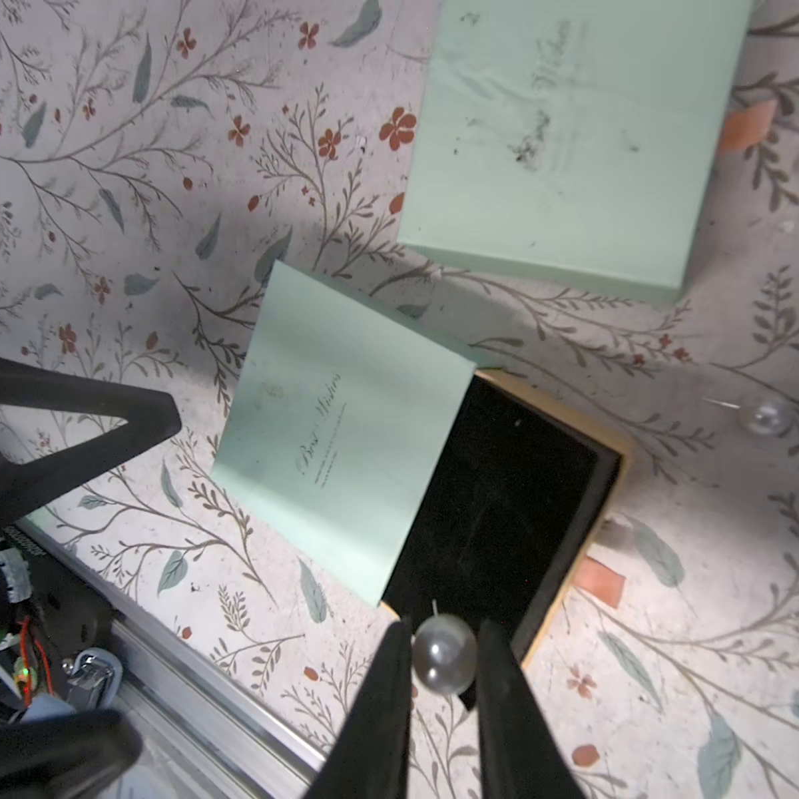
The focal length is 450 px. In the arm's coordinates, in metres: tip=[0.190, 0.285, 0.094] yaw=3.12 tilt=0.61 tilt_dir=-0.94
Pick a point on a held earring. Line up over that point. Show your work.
Held earring: at (443, 656)
Going straight down, the gripper lands at: (453, 647)
Gap right in the image ≈ 0.003 m
Gap up in the image ≈ 0.004 m
Image right, in the arm's axes = (cos(yaw), sin(yaw)) = (cos(3.12), sin(3.12)) = (-1.000, 0.022)
Image up, in the arm's axes = (-sin(yaw), cos(yaw)) = (-0.022, -1.000)
Move = gap right · image right + gap up · image up = 0.003 · (-1.000, 0.022) + 0.004 · (-0.022, -1.000) = (-0.003, -0.004) m
New position = tip + move = (0.190, 0.285) + (-0.003, -0.004) = (0.187, 0.281) m
Length of the move = √((-0.003)² + (-0.004)²) = 0.005 m
Lined up to begin with (within 0.02 m)? 0.005 < 0.02, so yes
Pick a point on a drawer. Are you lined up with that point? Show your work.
Drawer: at (501, 511)
Going straight down, the gripper lands at: (453, 647)
Gap right in the image ≈ -0.003 m
Gap up in the image ≈ 0.016 m
Image right, in the arm's axes = (cos(yaw), sin(yaw)) = (cos(3.12), sin(3.12)) = (-1.000, 0.022)
Image up, in the arm's axes = (-sin(yaw), cos(yaw)) = (-0.022, -1.000)
Move = gap right · image right + gap up · image up = -0.003 · (-1.000, 0.022) + 0.016 · (-0.022, -1.000) = (0.003, -0.016) m
New position = tip + move = (0.190, 0.285) + (0.003, -0.016) = (0.193, 0.269) m
Length of the move = √(0.003² + (-0.016)²) = 0.016 m
Lined up (within 0.02 m)? 0.016 < 0.02, so yes
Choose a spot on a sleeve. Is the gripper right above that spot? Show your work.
Sleeve: at (341, 428)
Going straight down, the gripper lands at: (453, 647)
Gap right in the image ≈ -0.065 m
Gap up in the image ≈ 0.039 m
Image right, in the arm's axes = (cos(yaw), sin(yaw)) = (cos(3.12), sin(3.12)) = (-1.000, 0.022)
Image up, in the arm's axes = (-sin(yaw), cos(yaw)) = (-0.022, -1.000)
Move = gap right · image right + gap up · image up = -0.065 · (-1.000, 0.022) + 0.039 · (-0.022, -1.000) = (0.064, -0.040) m
New position = tip + move = (0.190, 0.285) + (0.064, -0.040) = (0.254, 0.245) m
Length of the move = √(0.064² + (-0.040)²) = 0.075 m
Lined up (within 0.02 m)? 0.075 ≥ 0.02, so no
